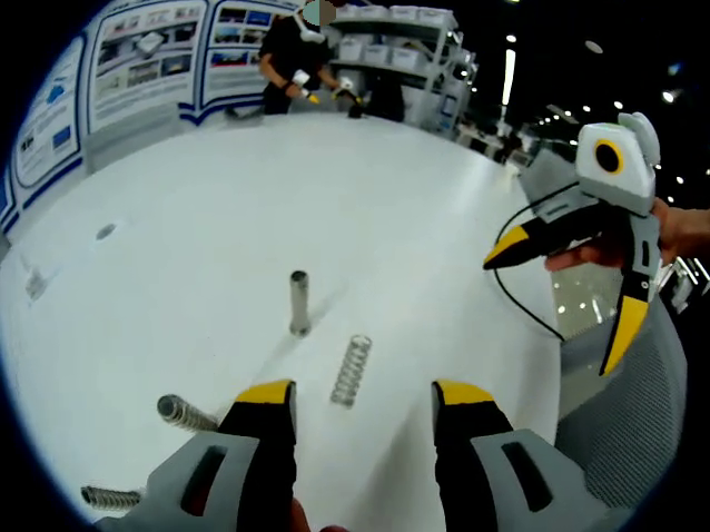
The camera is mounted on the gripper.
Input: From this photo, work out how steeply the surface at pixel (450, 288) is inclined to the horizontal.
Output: about 0 deg
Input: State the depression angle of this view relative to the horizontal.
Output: about 42 deg
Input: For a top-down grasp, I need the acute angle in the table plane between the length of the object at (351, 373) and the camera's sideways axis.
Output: about 73 deg
